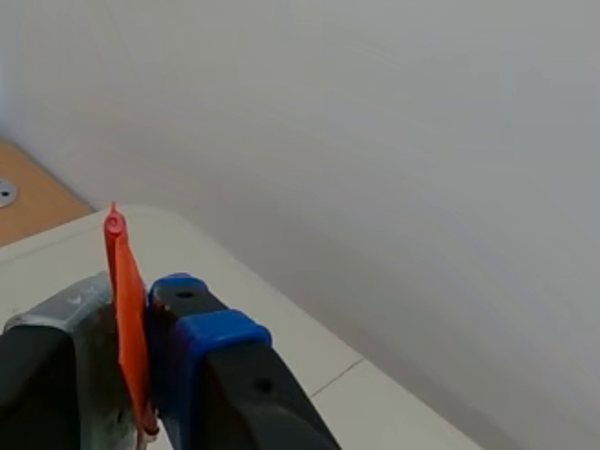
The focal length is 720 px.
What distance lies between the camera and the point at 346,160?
72.5 cm

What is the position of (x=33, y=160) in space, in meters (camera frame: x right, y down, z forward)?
(-0.412, -0.101, 1.082)

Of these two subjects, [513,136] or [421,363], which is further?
[421,363]

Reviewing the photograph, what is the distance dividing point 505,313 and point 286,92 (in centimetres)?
30.3

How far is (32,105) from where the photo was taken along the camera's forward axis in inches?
40.69

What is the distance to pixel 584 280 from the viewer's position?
2.023ft

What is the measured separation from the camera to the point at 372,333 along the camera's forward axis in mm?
776

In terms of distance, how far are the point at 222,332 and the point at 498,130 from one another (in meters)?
0.558

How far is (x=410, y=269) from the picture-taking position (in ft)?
2.360

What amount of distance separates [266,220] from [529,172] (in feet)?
1.002

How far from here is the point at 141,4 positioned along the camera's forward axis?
830 millimetres

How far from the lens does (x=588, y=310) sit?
2.041 feet

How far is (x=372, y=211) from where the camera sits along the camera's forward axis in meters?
0.726

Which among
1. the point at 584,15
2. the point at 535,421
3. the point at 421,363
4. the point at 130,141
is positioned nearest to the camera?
the point at 584,15

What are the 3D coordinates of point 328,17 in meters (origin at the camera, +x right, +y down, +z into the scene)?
(0.024, -0.191, 0.689)

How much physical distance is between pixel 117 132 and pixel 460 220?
1.564 feet

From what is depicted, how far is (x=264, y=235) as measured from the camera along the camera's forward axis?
826 mm

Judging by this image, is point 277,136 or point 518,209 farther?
point 277,136

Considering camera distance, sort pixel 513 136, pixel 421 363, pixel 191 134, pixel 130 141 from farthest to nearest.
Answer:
pixel 130 141
pixel 191 134
pixel 421 363
pixel 513 136

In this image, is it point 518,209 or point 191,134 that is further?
point 191,134

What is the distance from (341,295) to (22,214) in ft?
1.575

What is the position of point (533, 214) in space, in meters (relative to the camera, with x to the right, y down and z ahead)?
(0.193, -0.007, 0.627)

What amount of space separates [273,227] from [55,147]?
0.411 meters
